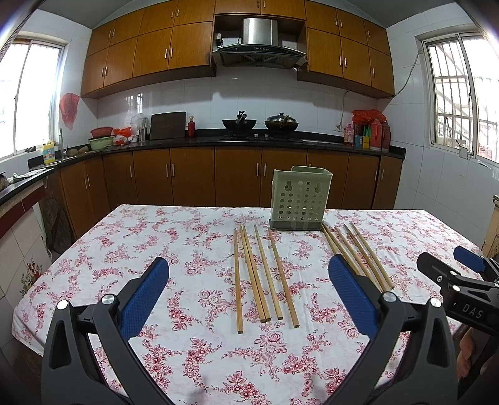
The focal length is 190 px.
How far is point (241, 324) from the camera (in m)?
0.206
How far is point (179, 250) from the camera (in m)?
0.354
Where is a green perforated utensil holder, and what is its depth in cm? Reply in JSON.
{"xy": [298, 199], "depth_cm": 41.8}
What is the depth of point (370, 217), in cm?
52.6
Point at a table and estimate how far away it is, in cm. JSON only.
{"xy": [156, 237], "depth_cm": 39.1}
